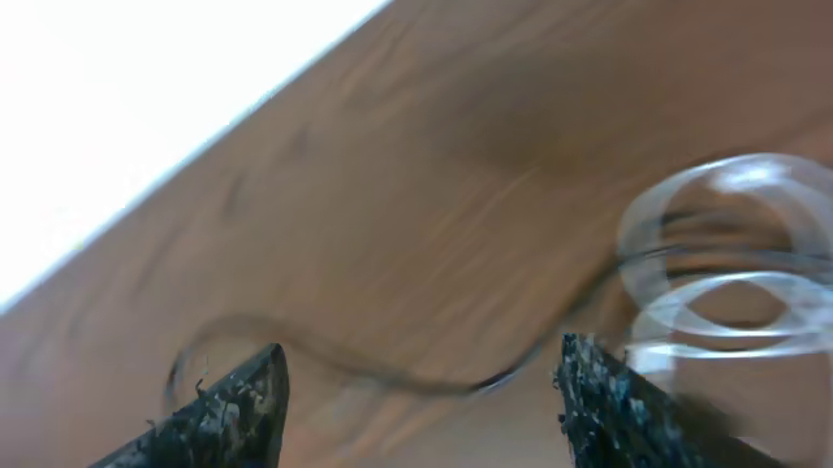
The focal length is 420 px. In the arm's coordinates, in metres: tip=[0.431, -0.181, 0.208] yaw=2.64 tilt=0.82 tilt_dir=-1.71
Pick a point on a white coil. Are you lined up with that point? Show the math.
White coil: at (729, 260)
Spot straight below the gripper: (524, 380)
Error right in the picture: about 0.128 m
Error up in the picture: about 0.070 m
Picture right, in the arm's axes = (cos(yaw), sin(yaw)) = (cos(2.64), sin(2.64)) = (-0.877, 0.481)
Picture up, in the arm's axes = (-sin(yaw), cos(yaw)) = (-0.481, -0.877)
Move = error right * picture right + error up * picture up = 0.128 * (-0.877, 0.481) + 0.070 * (-0.481, -0.877) = (-0.146, 0.000) m
New position = tip + move = (0.431, -0.181) + (-0.146, 0.000) = (0.285, -0.181) m
Length of the move = sqrt((-0.146)^2 + 0.000^2) = 0.146 m
Lined up (within 0.02 m)? 0.146 >= 0.02, so no
